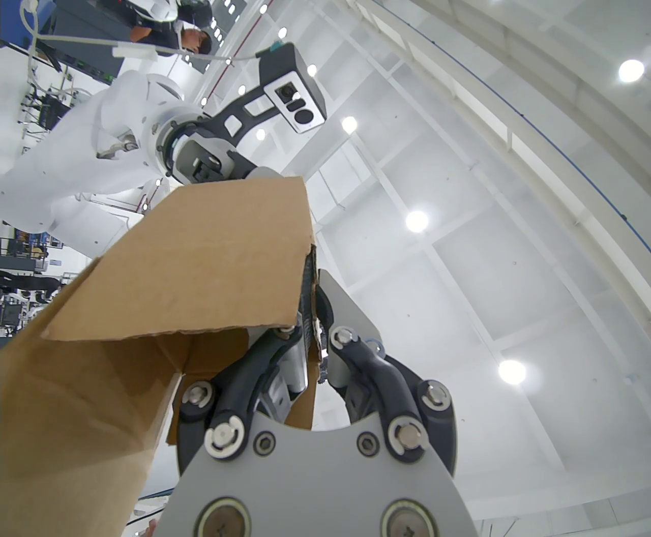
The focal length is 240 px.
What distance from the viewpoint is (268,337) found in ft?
0.300

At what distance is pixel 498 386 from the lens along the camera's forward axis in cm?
423.1

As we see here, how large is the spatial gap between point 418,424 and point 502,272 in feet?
17.017

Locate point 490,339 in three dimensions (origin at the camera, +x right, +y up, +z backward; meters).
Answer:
(3.098, -1.152, -4.244)

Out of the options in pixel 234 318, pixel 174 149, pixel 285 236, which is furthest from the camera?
pixel 174 149

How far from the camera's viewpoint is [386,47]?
504.3 centimetres

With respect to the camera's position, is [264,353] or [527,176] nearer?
[264,353]

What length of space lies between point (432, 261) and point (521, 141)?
91.01 inches

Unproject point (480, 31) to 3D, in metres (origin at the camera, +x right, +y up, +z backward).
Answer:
(2.681, 3.983, -3.580)

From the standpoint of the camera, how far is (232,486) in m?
0.053

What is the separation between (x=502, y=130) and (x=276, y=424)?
17.526ft

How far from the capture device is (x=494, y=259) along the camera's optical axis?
13.699 feet

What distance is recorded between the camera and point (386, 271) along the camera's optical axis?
517.0cm

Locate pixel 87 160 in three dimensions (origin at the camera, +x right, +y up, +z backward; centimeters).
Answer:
(-26.4, 13.1, -26.2)

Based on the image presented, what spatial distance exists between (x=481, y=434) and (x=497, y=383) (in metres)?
1.107

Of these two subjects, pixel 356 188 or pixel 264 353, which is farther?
pixel 356 188

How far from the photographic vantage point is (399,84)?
496.2 cm

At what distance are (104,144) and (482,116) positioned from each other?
552.8cm

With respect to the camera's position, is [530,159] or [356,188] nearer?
[530,159]

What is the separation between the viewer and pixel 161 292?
0.086m

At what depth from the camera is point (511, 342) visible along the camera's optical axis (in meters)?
4.142

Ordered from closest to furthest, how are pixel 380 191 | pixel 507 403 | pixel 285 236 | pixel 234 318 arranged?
pixel 234 318
pixel 285 236
pixel 507 403
pixel 380 191

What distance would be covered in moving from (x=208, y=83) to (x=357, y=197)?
6.563 metres
